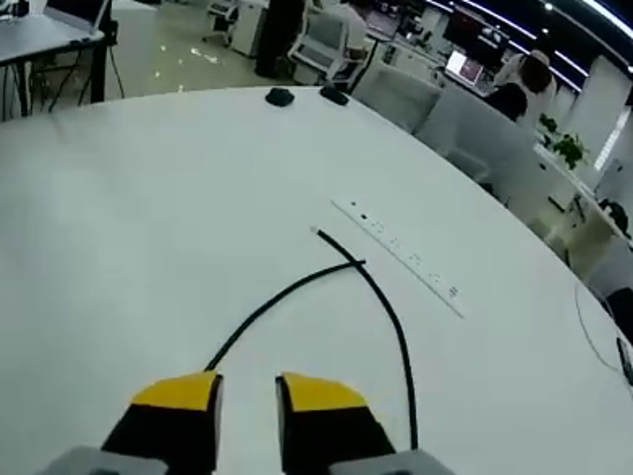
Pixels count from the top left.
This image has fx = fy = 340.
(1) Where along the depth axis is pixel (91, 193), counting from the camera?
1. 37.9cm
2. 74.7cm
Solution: 1.
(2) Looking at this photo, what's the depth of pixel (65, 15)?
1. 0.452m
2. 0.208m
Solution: 1.
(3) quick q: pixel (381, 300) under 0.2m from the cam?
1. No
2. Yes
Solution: 1.
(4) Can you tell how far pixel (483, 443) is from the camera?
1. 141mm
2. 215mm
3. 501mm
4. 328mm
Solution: 4.
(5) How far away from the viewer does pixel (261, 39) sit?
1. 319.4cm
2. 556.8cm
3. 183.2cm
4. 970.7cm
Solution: 1.
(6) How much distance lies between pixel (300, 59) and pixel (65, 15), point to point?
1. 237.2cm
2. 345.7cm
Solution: 1.
